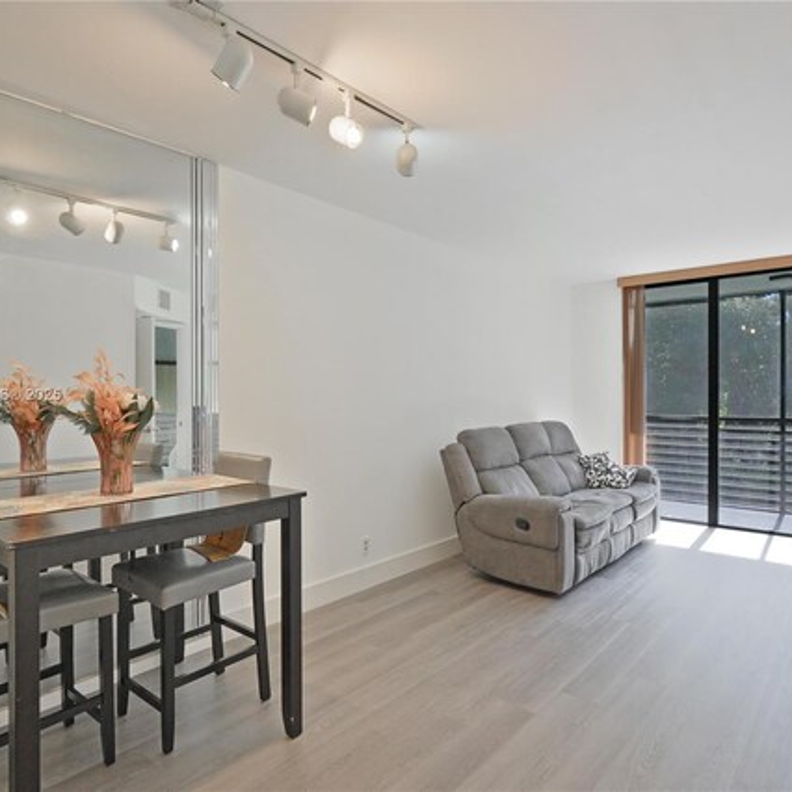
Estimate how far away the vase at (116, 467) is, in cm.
219.1
